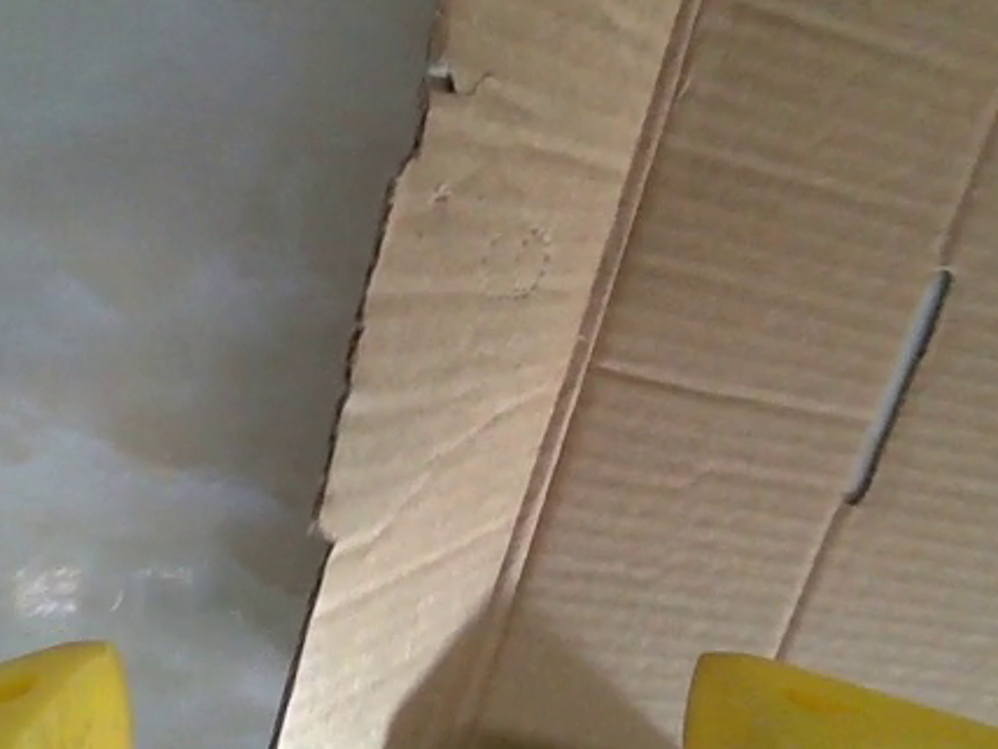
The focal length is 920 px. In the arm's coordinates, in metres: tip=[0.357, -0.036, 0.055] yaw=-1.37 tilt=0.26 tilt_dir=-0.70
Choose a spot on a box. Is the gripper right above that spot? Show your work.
Box: pixel (761, 346)
Spot straight below the gripper: (381, 611)
Offset right in the picture ≈ 0.064 m
Offset up in the picture ≈ 0.022 m
Picture right, in the arm's axes = (cos(yaw), sin(yaw)) = (cos(-1.37), sin(-1.37)) = (0.199, -0.980)
Picture up, in the arm's axes = (-sin(yaw), cos(yaw)) = (0.980, 0.199)
Move = offset right * picture right + offset up * picture up = 0.064 * (0.199, -0.980) + 0.022 * (0.980, 0.199) = (0.034, -0.058) m
Goal = tip + move = (0.357, -0.036) + (0.034, -0.058) = (0.391, -0.094) m
Length of the move = sqrt(0.034^2 + (-0.058)^2) = 0.067 m
Lined up (within 0.02 m)? 0.067 >= 0.02, so no
